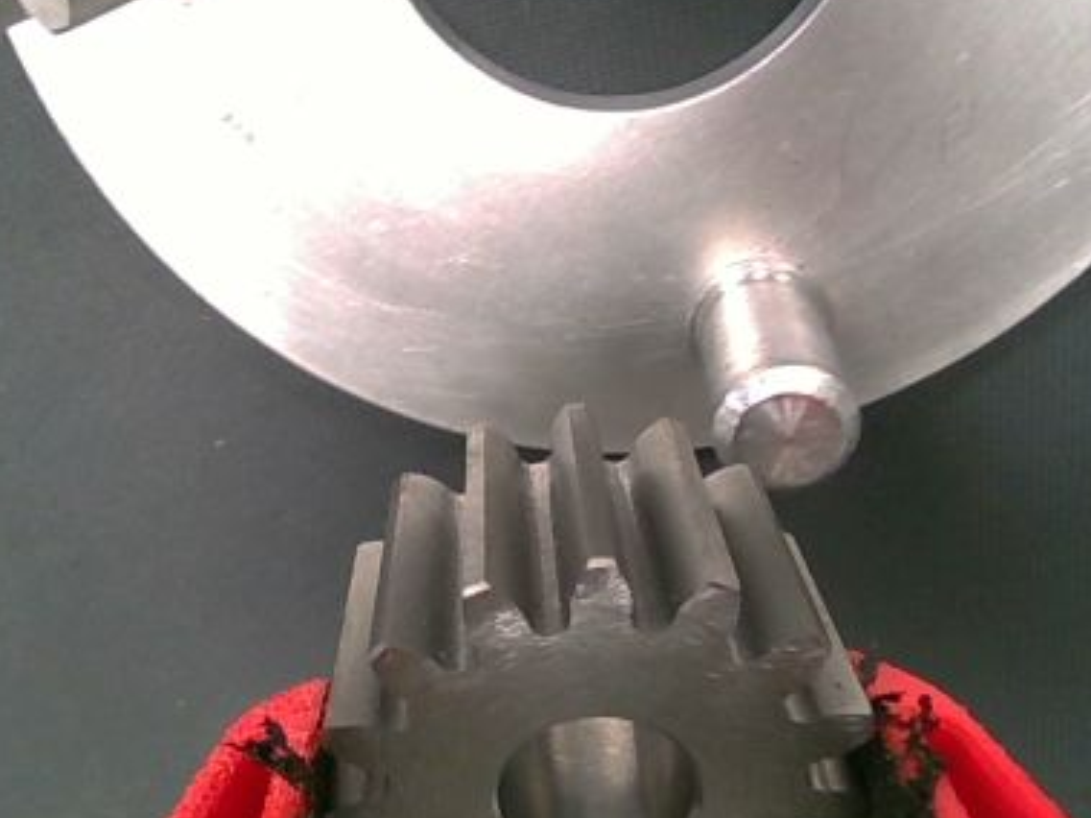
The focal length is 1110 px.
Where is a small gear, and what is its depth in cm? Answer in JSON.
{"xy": [623, 784], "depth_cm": 8.9}
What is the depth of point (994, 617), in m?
0.161
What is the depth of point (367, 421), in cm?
15.0
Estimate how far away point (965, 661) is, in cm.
16.5
